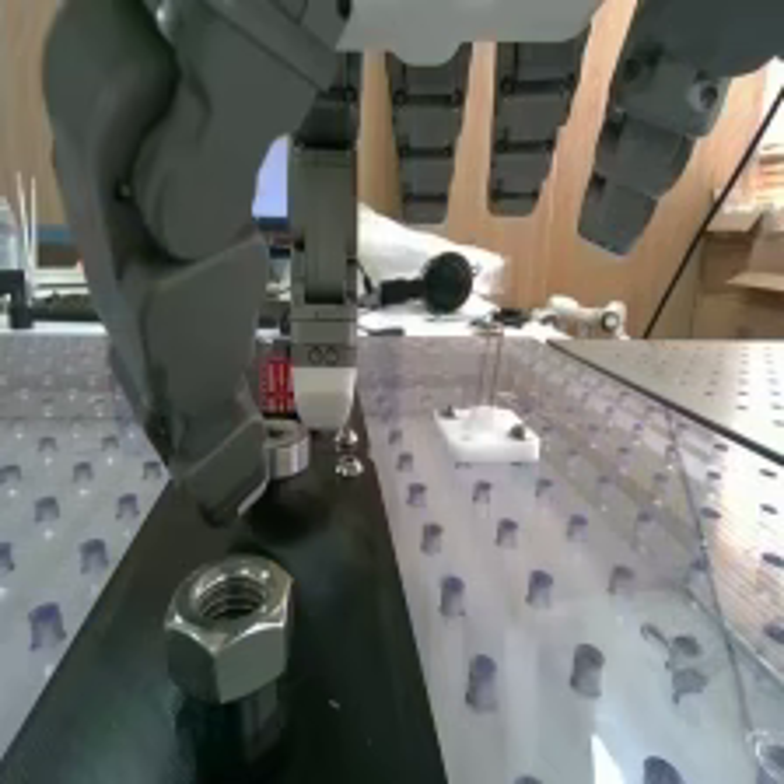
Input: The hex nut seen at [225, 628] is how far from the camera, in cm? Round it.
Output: 7 centimeters, roughly.
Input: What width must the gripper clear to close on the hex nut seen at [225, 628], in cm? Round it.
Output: 2 centimeters, roughly.
